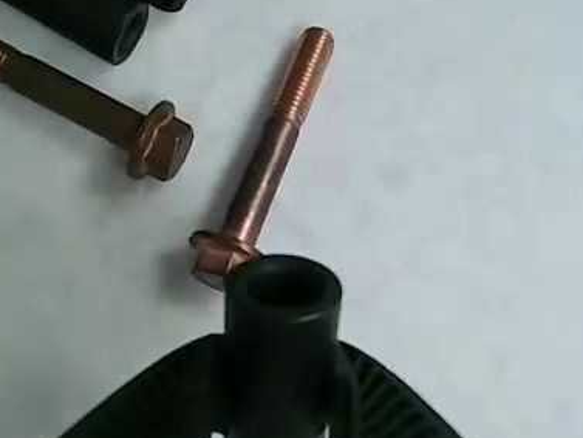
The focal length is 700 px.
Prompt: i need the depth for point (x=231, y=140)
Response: Looks like 0.191 m.

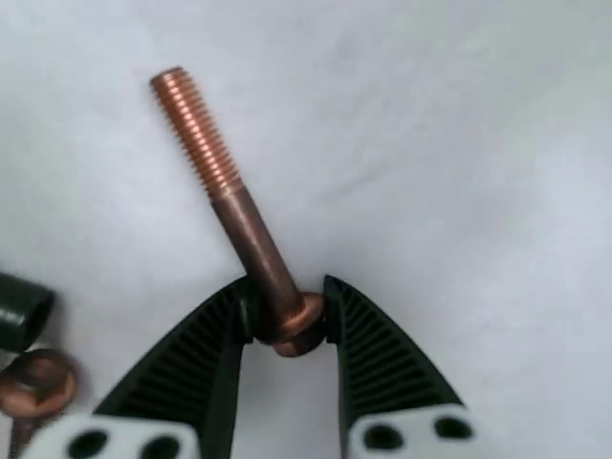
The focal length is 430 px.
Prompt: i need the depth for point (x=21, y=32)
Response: Looks like 0.109 m.

